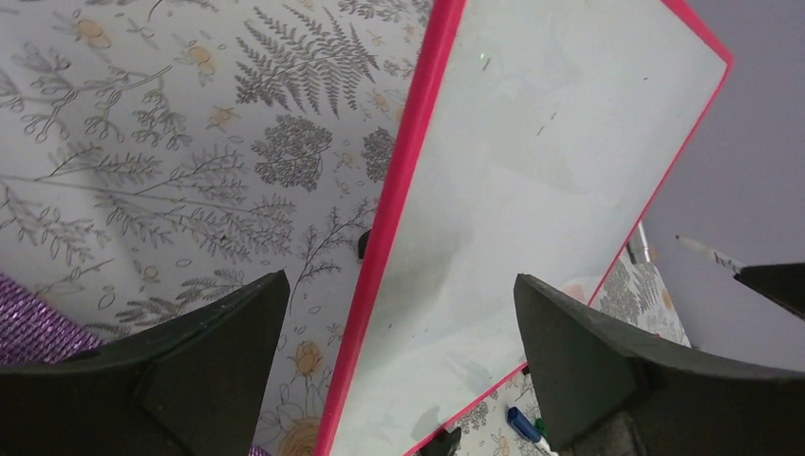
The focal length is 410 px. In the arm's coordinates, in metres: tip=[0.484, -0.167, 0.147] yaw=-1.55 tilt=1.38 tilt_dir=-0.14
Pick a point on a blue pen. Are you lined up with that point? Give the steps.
Blue pen: at (518, 422)
Where the gripper would land if lowered vertically: (398, 283)
Gap right in the picture ~ 0.244 m
Gap up in the picture ~ -0.043 m
Picture right, in the arm's axes = (cos(yaw), sin(yaw)) = (cos(-1.55), sin(-1.55)) = (0.021, -1.000)
Picture up, in the arm's axes = (-sin(yaw), cos(yaw)) = (1.000, 0.021)
Move = gap right * picture right + gap up * picture up = 0.244 * (0.021, -1.000) + (-0.043) * (1.000, 0.021) = (-0.038, -0.245) m
New position = tip + move = (0.484, -0.167) + (-0.038, -0.245) = (0.446, -0.412) m
Distance to move = sqrt((-0.038)**2 + (-0.245)**2) = 0.248 m
Lined up (within 0.02 m)? 0.248 >= 0.02, so no
